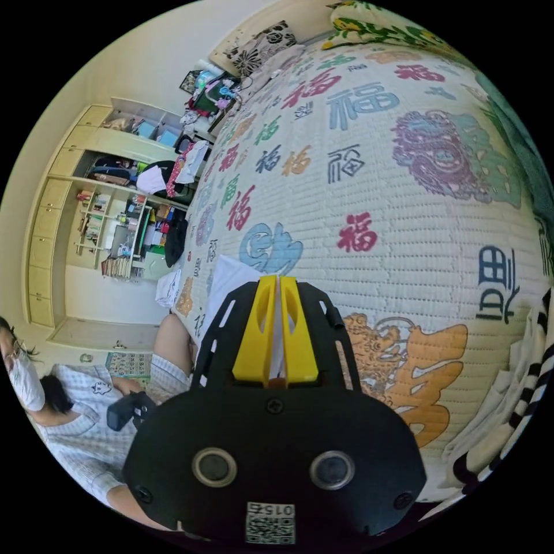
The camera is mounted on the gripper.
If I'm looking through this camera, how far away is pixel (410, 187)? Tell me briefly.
The range from the camera to pixel (410, 187) is 10.9 cm.
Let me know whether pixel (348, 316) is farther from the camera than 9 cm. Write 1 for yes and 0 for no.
1
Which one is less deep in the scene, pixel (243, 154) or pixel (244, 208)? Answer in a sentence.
Of pixel (243, 154) and pixel (244, 208), the lower depth value goes to pixel (244, 208).
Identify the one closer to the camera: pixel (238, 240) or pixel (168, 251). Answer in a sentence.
In this photo, of pixel (238, 240) and pixel (168, 251), the one closer to the camera is pixel (238, 240).
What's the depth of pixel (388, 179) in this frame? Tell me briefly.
The camera is separated from pixel (388, 179) by 12.5 cm.
